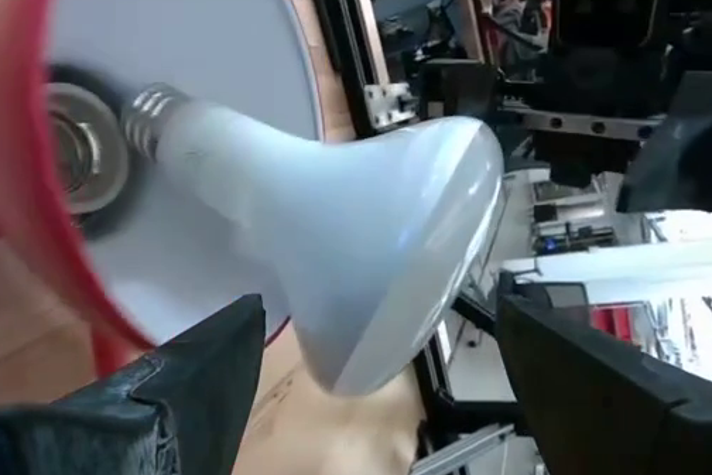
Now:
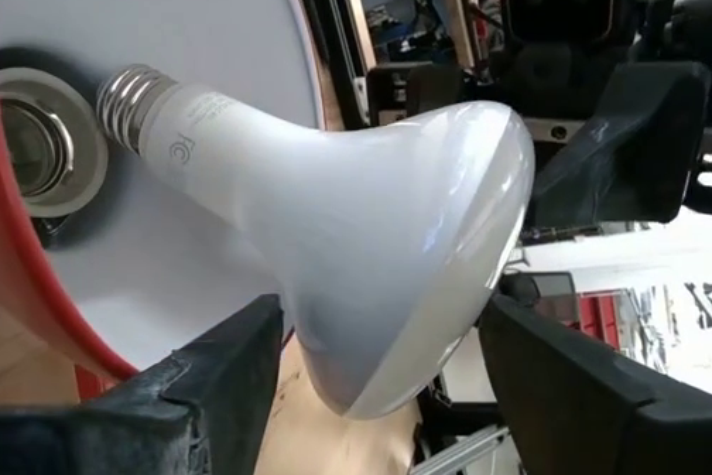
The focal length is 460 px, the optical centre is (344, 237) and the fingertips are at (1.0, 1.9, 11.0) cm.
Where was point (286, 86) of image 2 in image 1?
[287, 99]
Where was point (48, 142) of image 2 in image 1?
[78, 148]
